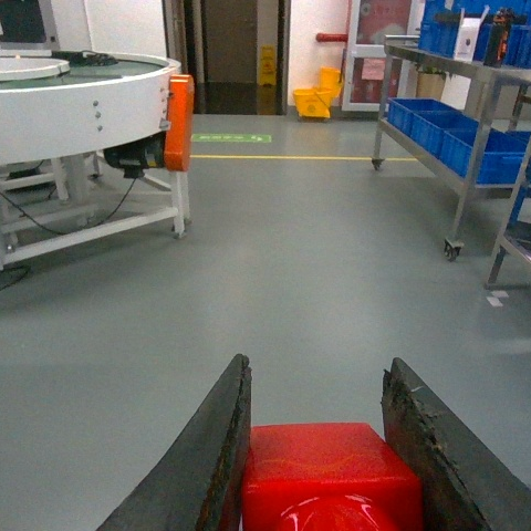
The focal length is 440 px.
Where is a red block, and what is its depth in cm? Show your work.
Location: (330, 477)
Endpoints: (243, 476), (416, 476)
Apparent span = 416 − 243 = 173 px
Actual span ≈ 3.1 cm
Distance from the camera = focal length × actual span / apparent span = 440 × 3.1 / 173 = 7.9 cm
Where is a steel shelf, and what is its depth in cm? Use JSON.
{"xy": [476, 157], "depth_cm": 201.1}
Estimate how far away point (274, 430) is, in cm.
9.5
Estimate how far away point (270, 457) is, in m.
0.09
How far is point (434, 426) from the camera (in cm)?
7.4
